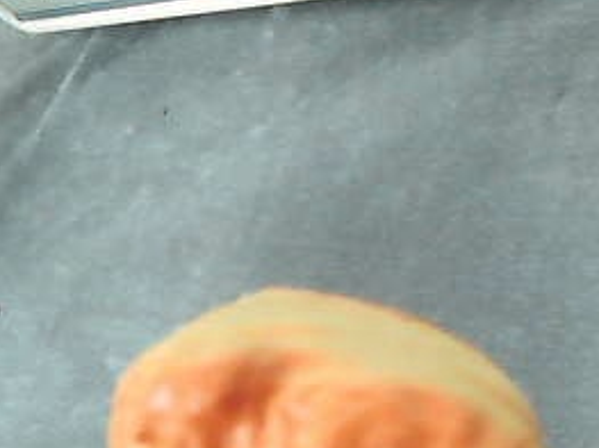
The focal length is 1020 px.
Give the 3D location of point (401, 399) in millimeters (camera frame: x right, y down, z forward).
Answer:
(9, 15, 89)

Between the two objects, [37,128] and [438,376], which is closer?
[438,376]

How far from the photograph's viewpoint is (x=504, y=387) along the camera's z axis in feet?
0.334

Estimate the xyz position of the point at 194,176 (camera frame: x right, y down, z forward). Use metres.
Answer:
(-0.044, -0.020, 0.437)

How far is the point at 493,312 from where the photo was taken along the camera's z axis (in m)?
0.327

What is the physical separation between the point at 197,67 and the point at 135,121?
3.9cm

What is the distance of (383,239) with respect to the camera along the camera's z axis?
14.36 inches

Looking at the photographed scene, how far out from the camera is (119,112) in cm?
48.4

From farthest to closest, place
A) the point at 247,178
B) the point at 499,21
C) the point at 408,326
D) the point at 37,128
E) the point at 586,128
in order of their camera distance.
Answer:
the point at 37,128
the point at 247,178
the point at 499,21
the point at 586,128
the point at 408,326

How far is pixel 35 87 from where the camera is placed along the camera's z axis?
1.749 ft

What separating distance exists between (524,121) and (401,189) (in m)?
0.049

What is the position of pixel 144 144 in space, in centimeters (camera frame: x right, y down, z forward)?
(-6.9, -3.5, 46.5)

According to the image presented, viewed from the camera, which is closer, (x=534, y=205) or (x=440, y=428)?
(x=440, y=428)

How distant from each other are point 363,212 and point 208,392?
0.936 ft

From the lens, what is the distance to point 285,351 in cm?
9.6

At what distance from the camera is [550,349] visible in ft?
1.018

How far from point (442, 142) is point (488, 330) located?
0.075 metres

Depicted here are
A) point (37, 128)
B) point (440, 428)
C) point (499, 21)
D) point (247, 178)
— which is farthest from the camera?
point (37, 128)

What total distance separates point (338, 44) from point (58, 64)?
0.581ft

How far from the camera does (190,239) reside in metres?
0.424

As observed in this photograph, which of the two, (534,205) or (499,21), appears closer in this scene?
(534,205)

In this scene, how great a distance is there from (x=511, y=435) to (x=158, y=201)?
1.196 feet

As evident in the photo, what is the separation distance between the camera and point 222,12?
1.533ft
